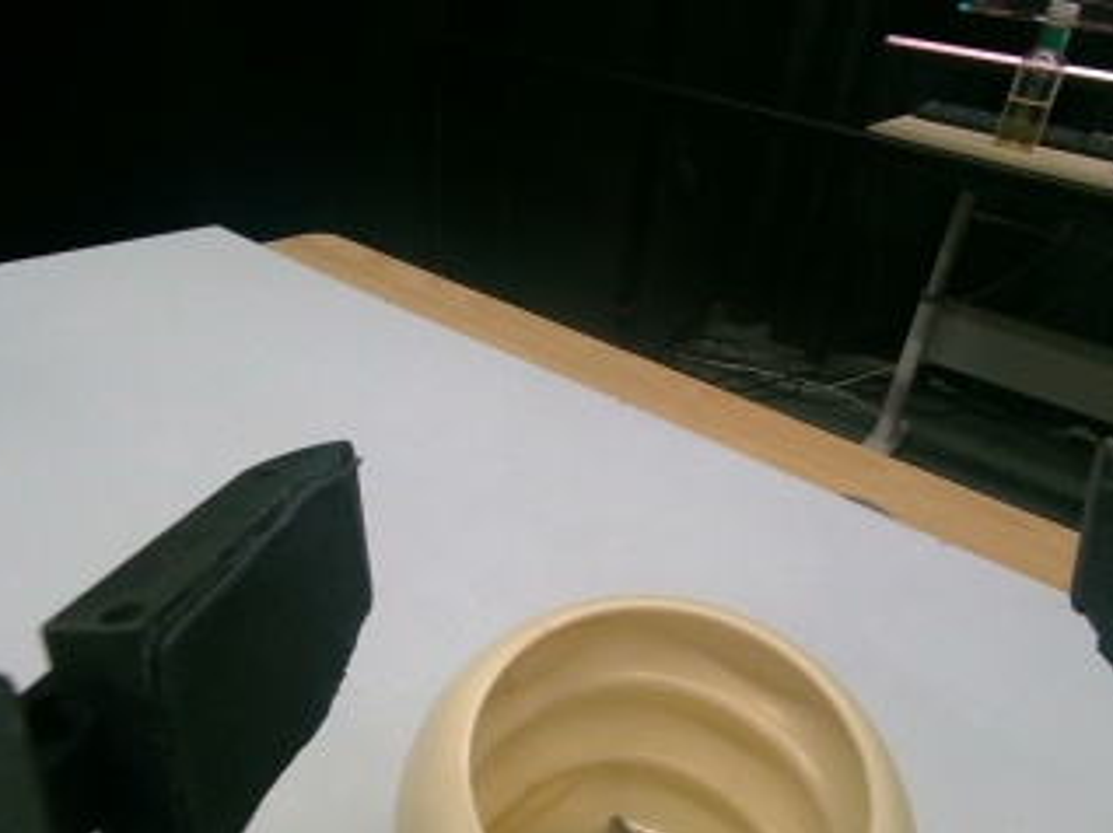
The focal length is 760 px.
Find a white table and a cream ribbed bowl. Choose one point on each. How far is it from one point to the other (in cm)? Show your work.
White table: pixel (120, 369), depth ≈ 41.6 cm
Cream ribbed bowl: pixel (652, 743), depth ≈ 21.0 cm
Offset across the image ≈ 31.5 cm
Depth offset = 41.6 - 21.0 = 20.6 cm
Distance = sqrt(offset across the image^2 + depth offset^2) = sqrt(31.5^2 + 20.6^2) = 37.6 cm
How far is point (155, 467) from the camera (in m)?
0.351
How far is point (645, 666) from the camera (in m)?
0.195
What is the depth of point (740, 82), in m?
1.985
